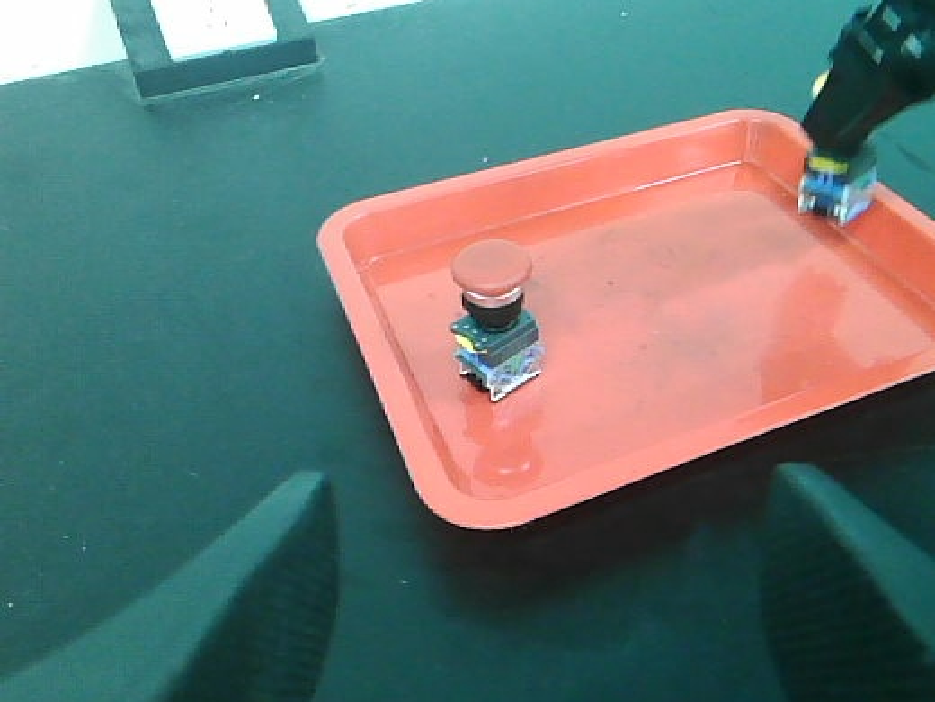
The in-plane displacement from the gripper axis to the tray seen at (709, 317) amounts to 9.1 centimetres right and 11.8 centimetres down.
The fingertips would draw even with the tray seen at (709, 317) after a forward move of 36.2 centimetres.
